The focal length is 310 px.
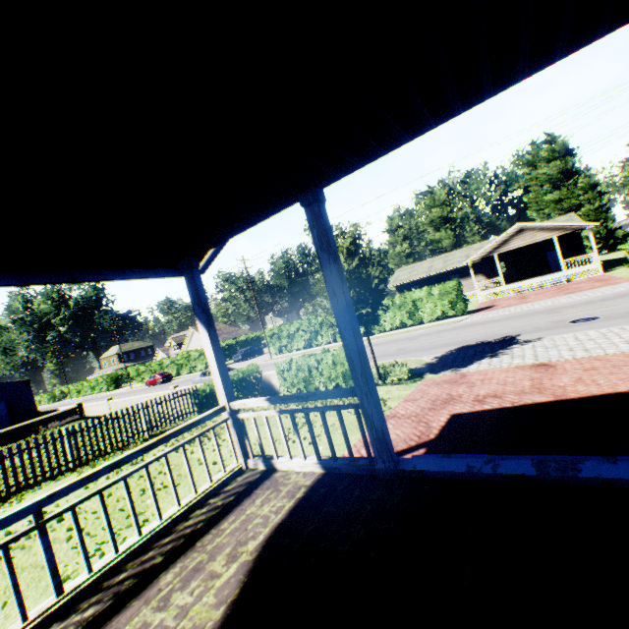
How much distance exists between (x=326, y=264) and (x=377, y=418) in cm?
189

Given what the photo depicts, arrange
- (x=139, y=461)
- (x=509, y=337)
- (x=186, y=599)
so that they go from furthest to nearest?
(x=509, y=337) > (x=139, y=461) > (x=186, y=599)

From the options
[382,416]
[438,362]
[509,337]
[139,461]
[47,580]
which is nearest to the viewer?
[382,416]

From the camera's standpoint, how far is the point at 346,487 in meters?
3.72

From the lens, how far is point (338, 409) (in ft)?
13.1

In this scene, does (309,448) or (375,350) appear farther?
(375,350)

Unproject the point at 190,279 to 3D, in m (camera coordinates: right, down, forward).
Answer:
(-2.00, -0.56, 5.05)

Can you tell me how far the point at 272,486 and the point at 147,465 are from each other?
5.26ft

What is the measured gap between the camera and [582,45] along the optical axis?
241cm

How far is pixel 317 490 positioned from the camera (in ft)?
12.5

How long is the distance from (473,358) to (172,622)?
12.9 m

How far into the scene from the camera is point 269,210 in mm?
3992

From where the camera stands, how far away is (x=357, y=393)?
12.3 ft

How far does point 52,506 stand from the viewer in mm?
6570

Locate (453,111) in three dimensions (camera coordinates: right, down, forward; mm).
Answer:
(1257, -1834, 2842)

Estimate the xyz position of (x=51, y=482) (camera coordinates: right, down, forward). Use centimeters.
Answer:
(-709, 452, 848)

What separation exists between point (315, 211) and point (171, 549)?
163 inches

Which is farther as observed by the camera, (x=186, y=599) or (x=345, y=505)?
(x=345, y=505)

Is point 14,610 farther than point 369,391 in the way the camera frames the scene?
Yes

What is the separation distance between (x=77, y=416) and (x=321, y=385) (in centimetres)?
2168

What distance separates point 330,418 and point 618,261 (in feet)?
140

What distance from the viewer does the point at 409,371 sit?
12.4 m

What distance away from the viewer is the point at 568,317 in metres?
15.4
